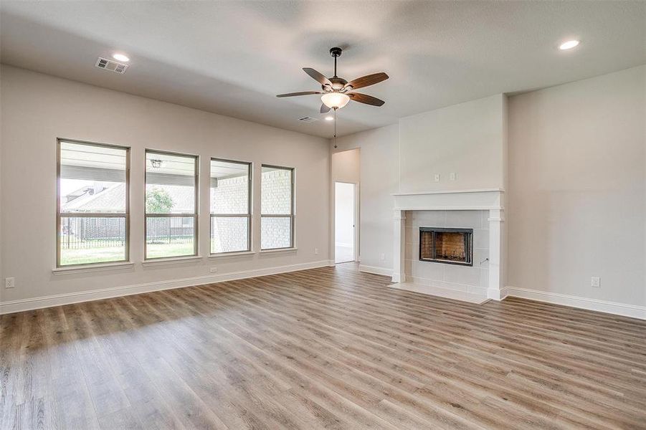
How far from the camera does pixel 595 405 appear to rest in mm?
2055

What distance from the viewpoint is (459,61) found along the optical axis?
12.2 feet

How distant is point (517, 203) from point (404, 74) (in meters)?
2.63

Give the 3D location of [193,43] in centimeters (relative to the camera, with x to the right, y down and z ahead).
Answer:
(-139, -184, 335)

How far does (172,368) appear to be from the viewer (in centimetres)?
254

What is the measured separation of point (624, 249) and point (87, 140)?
7320 mm

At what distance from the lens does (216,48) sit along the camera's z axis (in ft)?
11.4

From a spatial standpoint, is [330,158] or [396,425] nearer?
[396,425]

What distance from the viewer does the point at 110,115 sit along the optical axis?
4.62 meters

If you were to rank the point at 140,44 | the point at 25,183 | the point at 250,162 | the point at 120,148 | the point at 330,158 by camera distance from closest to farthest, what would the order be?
1. the point at 140,44
2. the point at 25,183
3. the point at 120,148
4. the point at 250,162
5. the point at 330,158

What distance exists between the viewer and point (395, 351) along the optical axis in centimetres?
285

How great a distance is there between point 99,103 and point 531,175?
6.44 metres

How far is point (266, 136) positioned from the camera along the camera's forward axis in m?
6.48

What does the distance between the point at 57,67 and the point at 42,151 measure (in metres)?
1.09

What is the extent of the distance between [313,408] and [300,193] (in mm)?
5319

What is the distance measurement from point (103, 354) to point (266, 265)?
148 inches

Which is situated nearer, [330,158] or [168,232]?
[168,232]

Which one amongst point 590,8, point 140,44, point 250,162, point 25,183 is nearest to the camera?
point 590,8

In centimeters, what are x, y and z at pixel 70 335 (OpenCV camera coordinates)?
(-259, 123, 321)

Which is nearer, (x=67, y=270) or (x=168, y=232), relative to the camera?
(x=67, y=270)

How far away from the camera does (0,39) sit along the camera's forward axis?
3.28 meters

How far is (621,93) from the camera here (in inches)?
156

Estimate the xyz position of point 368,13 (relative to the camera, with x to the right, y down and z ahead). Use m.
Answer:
(0.41, -1.81, 2.80)
